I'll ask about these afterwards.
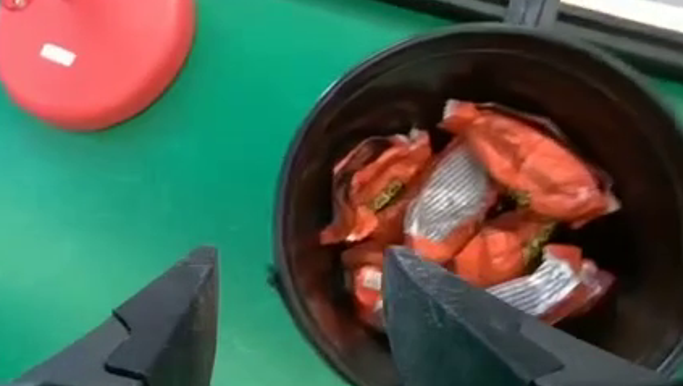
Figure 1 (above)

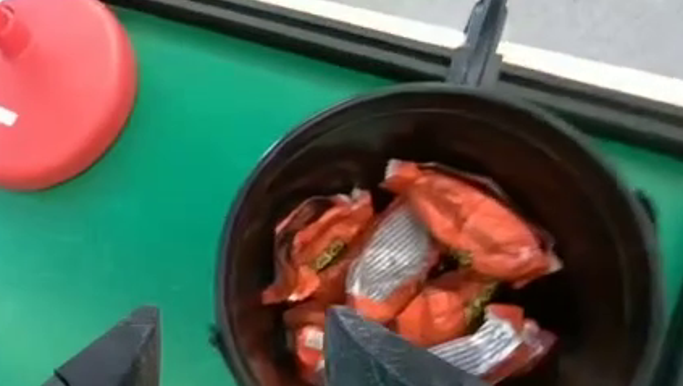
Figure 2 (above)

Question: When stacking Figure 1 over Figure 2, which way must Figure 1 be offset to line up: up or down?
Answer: Down

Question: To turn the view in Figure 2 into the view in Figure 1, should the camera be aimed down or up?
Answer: Down

